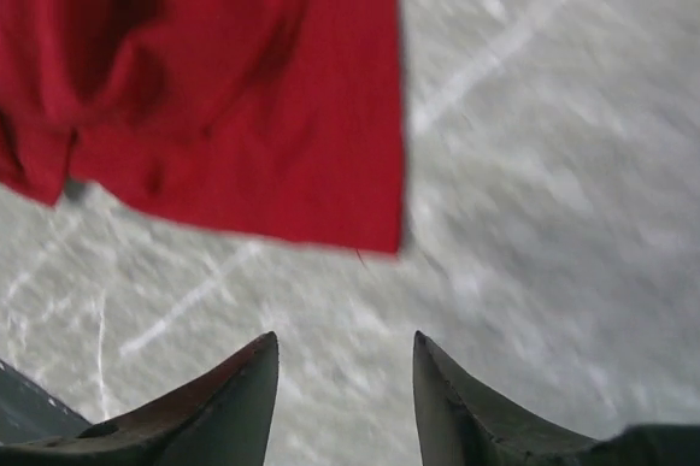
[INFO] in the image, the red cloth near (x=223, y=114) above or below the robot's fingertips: above
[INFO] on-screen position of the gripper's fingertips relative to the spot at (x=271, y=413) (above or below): above
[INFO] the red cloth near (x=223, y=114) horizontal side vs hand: left
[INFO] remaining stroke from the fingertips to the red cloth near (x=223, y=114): 0.106 metres
